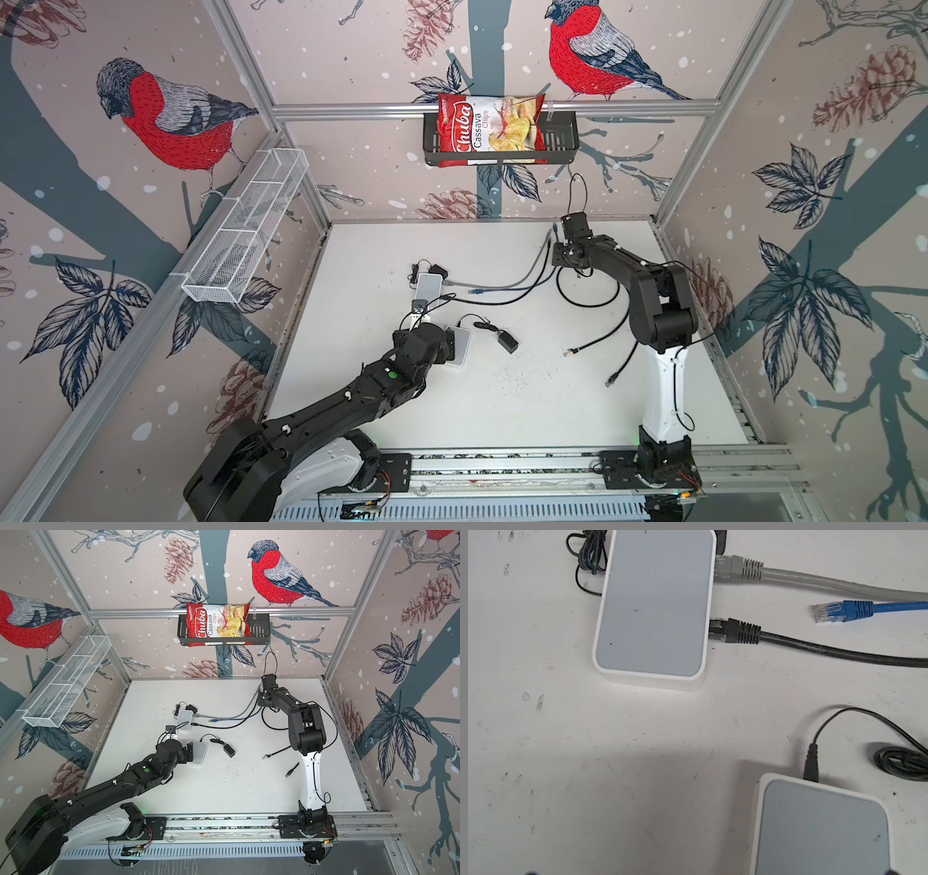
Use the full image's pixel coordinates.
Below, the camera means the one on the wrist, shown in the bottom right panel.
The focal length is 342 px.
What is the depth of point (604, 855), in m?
0.180
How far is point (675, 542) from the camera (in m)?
0.226
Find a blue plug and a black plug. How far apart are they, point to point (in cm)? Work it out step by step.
Blue plug: at (835, 611), depth ≈ 25.3 cm
Black plug: at (736, 632), depth ≈ 22.1 cm
Offset across the image ≈ 7.8 cm
Depth offset = 25.3 − 22.1 = 3.2 cm
Straight-line distance = √(offset across the image² + depth offset²) = √(7.8² + 3.2²) = 8.4 cm
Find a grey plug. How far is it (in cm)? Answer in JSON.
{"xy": [736, 569], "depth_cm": 23.1}
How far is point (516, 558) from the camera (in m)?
0.270
